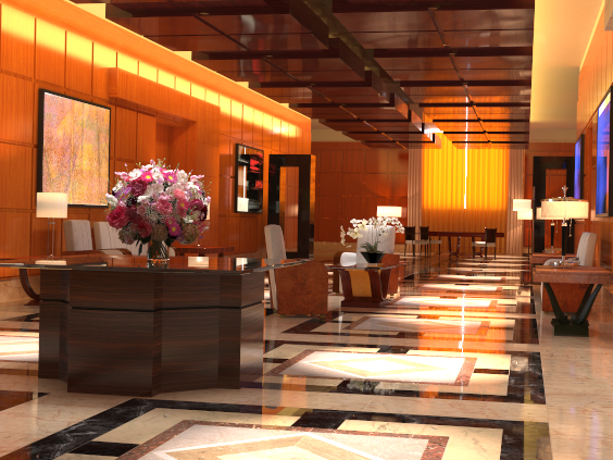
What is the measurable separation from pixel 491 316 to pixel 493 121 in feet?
38.1

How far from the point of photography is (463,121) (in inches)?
849

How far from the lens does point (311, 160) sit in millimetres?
21834

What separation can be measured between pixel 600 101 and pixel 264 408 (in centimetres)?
903

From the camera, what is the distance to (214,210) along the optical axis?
18.4 metres

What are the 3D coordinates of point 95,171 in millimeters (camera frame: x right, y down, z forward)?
(-2941, -819, 13503)

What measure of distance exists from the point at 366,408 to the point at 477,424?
665 mm

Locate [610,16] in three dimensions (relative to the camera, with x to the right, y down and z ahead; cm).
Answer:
(248, -174, 778)

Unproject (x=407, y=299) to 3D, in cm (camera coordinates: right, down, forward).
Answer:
(133, 92, 1266)

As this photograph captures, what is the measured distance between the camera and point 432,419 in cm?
503

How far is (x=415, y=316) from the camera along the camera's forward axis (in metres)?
10.4

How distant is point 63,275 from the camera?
603cm

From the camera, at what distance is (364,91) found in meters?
16.8

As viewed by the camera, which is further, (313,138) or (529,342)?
(313,138)

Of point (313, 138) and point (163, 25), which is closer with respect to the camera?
point (163, 25)

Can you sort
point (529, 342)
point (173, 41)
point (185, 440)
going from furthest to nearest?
point (173, 41) → point (529, 342) → point (185, 440)

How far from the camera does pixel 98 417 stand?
16.3ft

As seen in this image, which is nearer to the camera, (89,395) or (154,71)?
(89,395)

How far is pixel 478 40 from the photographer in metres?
11.8

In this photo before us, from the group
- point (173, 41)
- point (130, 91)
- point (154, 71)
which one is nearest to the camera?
point (173, 41)

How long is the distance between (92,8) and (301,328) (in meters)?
6.70

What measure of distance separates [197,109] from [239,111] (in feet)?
10.2

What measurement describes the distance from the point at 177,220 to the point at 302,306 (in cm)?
408
